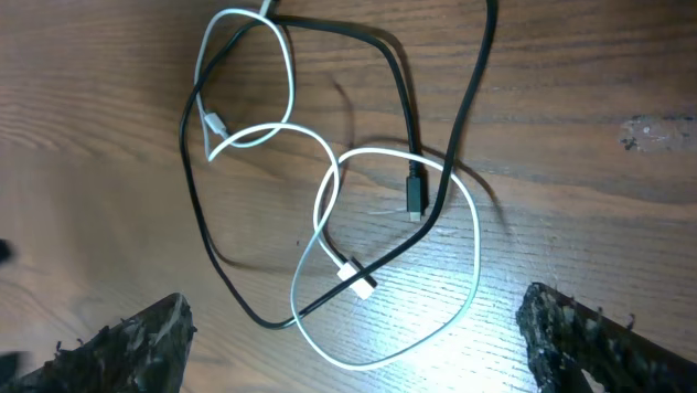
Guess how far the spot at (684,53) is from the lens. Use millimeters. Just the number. 152
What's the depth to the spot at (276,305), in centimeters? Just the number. 29.5
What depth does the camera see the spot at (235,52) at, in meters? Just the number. 0.271
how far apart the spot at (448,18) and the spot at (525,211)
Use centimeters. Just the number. 11.3
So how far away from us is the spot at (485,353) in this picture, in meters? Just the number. 0.215
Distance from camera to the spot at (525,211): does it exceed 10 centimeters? Yes
